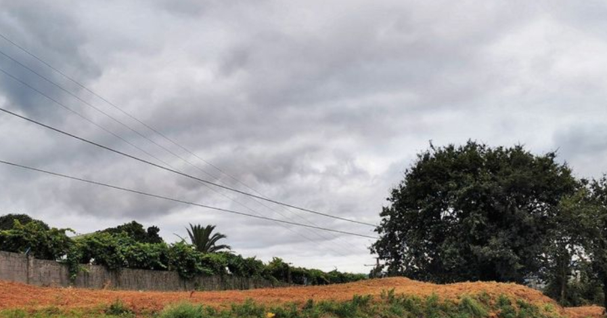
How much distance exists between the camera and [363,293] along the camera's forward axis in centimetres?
2028

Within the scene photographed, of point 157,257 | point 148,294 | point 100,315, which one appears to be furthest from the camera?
point 157,257

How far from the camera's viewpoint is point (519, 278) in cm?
3461

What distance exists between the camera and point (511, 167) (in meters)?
36.8

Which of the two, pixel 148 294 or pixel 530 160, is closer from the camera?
pixel 148 294

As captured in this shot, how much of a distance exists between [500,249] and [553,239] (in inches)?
141

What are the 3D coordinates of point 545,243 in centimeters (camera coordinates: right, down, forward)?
(1529, 536, 3425)

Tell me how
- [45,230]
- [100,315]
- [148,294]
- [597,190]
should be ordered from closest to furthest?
[100,315] < [148,294] < [45,230] < [597,190]

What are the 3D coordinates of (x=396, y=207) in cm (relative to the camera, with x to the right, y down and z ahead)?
(697, 361, 4103)

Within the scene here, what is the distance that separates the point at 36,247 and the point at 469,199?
2585cm

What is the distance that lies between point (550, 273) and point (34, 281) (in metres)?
29.3

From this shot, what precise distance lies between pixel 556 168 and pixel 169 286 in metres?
26.5

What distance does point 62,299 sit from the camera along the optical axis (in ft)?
56.3

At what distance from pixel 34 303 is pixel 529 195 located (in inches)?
1210

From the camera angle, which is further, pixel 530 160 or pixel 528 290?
pixel 530 160

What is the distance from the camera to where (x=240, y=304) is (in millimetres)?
16431

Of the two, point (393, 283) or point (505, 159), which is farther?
point (505, 159)

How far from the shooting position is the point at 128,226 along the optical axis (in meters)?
56.1

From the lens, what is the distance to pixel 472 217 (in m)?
34.9

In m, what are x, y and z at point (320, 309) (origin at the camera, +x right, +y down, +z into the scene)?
(0.53, 4.61, 16.96)

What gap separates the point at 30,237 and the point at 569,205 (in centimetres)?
2844

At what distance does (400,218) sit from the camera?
40.2 meters

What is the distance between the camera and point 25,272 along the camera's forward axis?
73.2 feet
